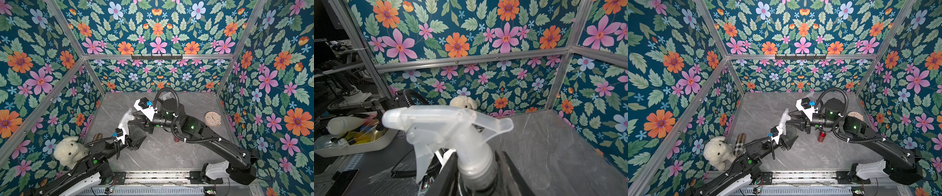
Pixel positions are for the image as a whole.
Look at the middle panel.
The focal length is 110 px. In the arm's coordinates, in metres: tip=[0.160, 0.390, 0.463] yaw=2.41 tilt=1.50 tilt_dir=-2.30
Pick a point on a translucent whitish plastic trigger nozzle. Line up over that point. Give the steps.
Translucent whitish plastic trigger nozzle: pixel (443, 122)
Where the gripper would land: (476, 158)
Error right in the picture ≈ -0.022 m
Error up in the picture ≈ 0.002 m
Picture right, in the arm's axes = (cos(yaw), sin(yaw)) = (cos(2.41), sin(2.41)) = (-0.744, 0.668)
Picture up, in the arm's axes = (-sin(yaw), cos(yaw)) = (-0.668, -0.744)
Move = error right * picture right + error up * picture up = -0.022 * (-0.744, 0.668) + 0.002 * (-0.668, -0.744) = (0.015, -0.016) m
Target = tip + move = (0.160, 0.390) + (0.015, -0.016) = (0.175, 0.374) m
Distance to move = sqrt(0.015^2 + (-0.016)^2) = 0.022 m
Lined up already (within 0.02 m)? 0.022 >= 0.02, so no
